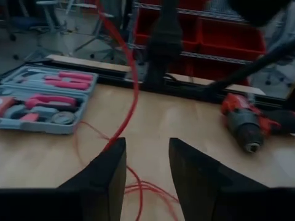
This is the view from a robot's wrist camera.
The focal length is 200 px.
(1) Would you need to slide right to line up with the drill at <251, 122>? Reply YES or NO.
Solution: YES.
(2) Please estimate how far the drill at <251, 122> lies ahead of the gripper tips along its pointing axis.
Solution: About 24.3 cm.
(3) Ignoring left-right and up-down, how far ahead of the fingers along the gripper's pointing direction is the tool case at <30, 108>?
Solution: About 26.8 cm.
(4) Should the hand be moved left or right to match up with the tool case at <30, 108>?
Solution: Left.
